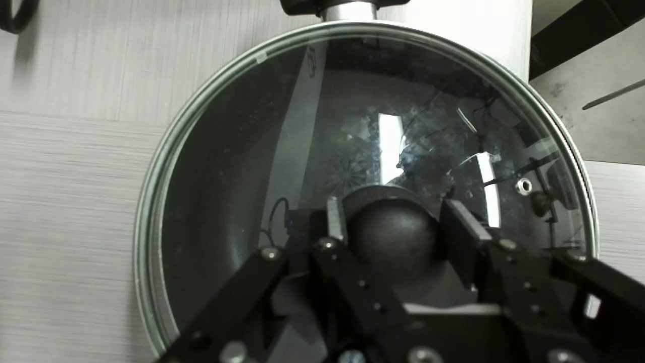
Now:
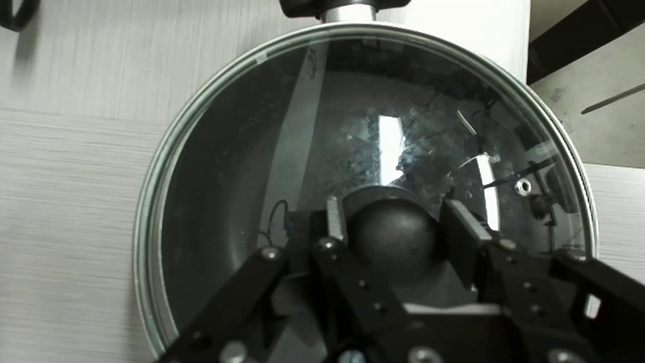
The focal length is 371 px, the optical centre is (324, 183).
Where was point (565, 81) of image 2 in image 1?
[565, 76]
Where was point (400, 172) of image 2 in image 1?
[401, 170]
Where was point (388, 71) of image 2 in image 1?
[391, 71]
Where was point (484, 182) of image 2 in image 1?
[484, 180]
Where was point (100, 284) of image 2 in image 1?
[104, 286]
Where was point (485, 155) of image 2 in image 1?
[486, 154]
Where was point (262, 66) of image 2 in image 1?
[262, 66]
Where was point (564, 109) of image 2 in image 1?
[564, 104]
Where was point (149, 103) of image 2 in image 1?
[150, 104]
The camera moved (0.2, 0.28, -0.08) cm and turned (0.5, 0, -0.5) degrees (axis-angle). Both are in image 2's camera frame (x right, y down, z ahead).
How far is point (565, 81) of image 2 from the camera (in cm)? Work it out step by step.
Match in image 1: (565, 76)
Lens distortion: small
With the camera's turn undone = (565, 76) rotated by (-0.5, 0, 0.5) degrees = (565, 82)
Shift in y = 82 - 81 = 1 px, too small to triangulate
Depth by eye ≈ 131.3 cm
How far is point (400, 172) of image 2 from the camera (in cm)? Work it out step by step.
Match in image 1: (401, 170)
Lens distortion: small
With the camera's turn undone = (401, 170) rotated by (-0.5, 0, 0.5) degrees = (401, 174)
Shift in y = 174 - 172 = 2 px, too small to triangulate
Depth by eye ≈ 20.4 cm
